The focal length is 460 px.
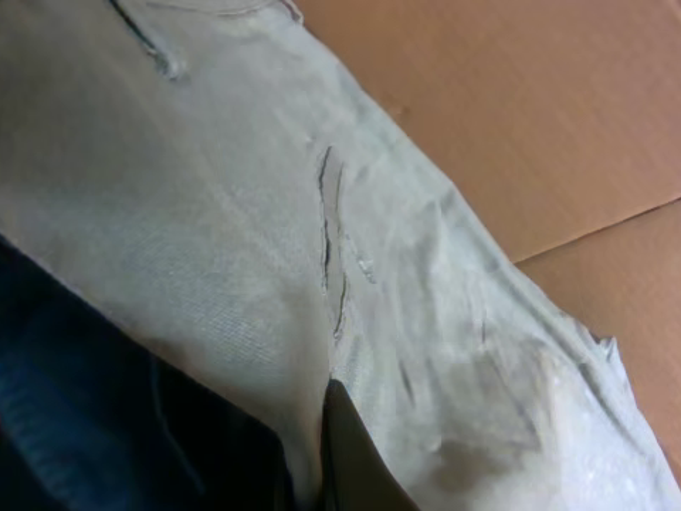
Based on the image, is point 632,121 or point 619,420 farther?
point 619,420

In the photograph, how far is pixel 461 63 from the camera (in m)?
0.308

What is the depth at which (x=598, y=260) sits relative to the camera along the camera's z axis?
0.341 meters

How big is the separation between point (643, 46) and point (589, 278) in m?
0.163

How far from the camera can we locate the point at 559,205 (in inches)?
13.05

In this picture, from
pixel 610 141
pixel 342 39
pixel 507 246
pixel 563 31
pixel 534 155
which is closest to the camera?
pixel 563 31

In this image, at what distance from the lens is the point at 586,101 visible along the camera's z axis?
283mm

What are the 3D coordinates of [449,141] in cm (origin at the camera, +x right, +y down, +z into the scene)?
(7.9, -8.5, 34.8)

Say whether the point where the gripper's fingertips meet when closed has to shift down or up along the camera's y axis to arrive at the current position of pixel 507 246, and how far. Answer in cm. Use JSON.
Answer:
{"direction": "up", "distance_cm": 4.2}

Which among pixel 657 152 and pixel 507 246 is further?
pixel 507 246

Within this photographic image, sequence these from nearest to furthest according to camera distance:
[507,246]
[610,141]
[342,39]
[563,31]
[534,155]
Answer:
[563,31], [610,141], [534,155], [342,39], [507,246]

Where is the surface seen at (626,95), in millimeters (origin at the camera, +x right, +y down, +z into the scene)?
(160, -90, 271)

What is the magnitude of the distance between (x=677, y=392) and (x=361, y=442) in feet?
1.299

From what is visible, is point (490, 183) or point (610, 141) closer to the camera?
point (610, 141)

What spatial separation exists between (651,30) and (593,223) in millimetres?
123

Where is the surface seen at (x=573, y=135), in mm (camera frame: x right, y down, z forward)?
(145, -75, 298)

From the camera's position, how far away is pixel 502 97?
1.009ft

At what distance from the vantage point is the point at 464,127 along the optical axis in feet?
1.100

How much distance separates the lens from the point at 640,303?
343 mm

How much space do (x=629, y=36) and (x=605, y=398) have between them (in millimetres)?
231

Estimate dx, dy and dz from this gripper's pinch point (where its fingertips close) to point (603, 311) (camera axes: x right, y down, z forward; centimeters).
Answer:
(20.6, 0.8, 26.9)

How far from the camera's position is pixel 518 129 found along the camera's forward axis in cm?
31.5

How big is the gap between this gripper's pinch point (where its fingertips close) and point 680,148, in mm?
284

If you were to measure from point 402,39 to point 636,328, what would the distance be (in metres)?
0.271

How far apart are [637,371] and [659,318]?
0.191 ft

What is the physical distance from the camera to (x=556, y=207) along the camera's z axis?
334 millimetres
